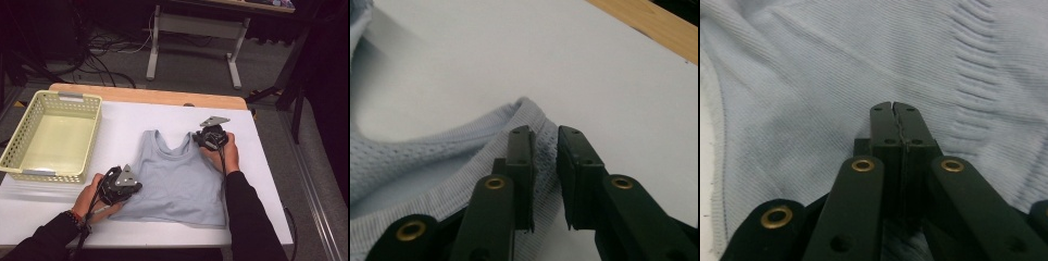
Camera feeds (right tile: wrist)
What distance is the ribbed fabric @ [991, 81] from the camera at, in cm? 13.1
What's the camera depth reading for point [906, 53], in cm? 14.2
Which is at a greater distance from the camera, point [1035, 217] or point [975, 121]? point [975, 121]
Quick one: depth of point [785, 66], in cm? 13.5
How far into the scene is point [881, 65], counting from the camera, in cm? 13.9
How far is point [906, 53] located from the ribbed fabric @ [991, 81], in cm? 4.7
